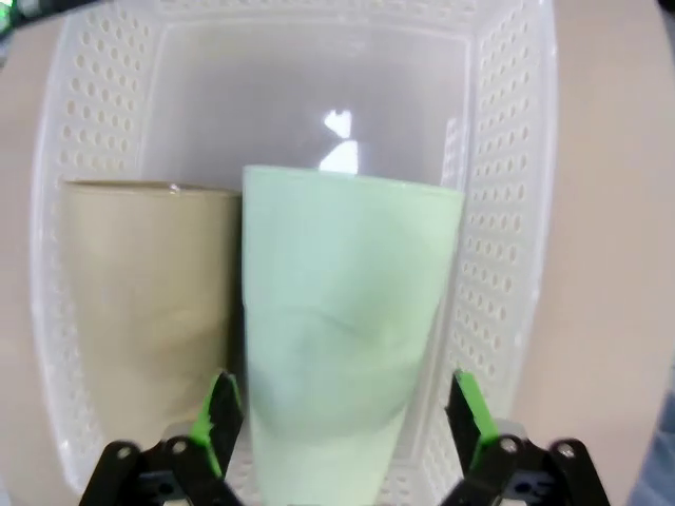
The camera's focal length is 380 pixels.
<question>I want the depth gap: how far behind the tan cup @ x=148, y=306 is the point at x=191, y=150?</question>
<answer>approximately 8.6 cm</answer>
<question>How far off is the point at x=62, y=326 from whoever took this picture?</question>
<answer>approximately 15.2 cm</answer>
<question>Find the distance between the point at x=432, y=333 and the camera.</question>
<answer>approximately 21.7 cm</answer>
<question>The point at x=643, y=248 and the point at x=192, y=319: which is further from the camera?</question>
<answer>the point at x=643, y=248</answer>
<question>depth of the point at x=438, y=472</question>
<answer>approximately 20.8 cm</answer>
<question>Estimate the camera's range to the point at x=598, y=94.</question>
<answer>approximately 20.3 cm</answer>
